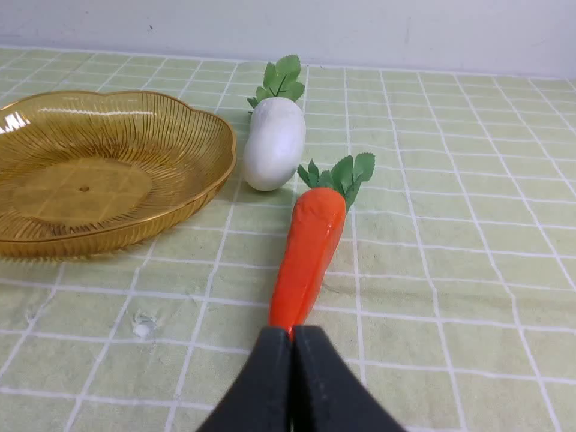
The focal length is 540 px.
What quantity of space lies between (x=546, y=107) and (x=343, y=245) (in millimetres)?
385

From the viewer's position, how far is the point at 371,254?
387mm

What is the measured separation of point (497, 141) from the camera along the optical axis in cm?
55.6

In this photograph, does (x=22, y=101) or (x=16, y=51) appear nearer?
(x=22, y=101)

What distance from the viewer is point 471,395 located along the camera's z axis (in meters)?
0.29

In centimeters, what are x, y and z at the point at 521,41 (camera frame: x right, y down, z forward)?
(29.8, -22.3, 71.1)

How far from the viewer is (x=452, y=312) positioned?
0.34 metres

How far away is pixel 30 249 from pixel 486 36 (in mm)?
614

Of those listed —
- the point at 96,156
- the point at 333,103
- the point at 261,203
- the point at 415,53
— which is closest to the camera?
the point at 261,203

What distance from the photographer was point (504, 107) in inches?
25.02

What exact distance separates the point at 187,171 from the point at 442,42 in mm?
425

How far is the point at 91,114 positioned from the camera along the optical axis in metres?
0.51

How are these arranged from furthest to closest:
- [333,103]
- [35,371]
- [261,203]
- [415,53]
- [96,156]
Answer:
[415,53], [333,103], [96,156], [261,203], [35,371]

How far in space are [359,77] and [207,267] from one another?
16.81 inches

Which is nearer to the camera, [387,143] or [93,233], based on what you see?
[93,233]

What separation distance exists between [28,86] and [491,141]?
519mm

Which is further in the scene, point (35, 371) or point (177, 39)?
point (177, 39)

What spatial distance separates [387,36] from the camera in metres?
0.72

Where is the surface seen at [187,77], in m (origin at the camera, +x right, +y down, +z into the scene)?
(-0.126, -0.173, 0.683)

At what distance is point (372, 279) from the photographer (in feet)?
1.19

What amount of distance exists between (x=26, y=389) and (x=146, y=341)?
2.54 inches

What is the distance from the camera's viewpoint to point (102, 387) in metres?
0.28

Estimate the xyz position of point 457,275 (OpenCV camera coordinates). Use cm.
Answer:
(11.5, 4.0, 37.2)
